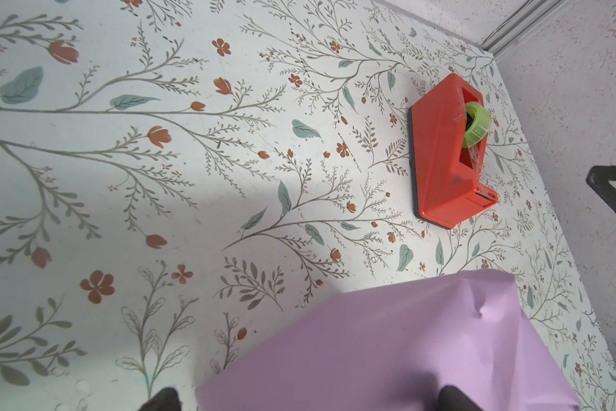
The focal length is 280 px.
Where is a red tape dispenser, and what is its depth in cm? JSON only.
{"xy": [449, 195], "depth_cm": 29.6}
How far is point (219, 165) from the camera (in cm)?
22.4
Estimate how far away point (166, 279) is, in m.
0.18
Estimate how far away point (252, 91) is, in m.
0.26
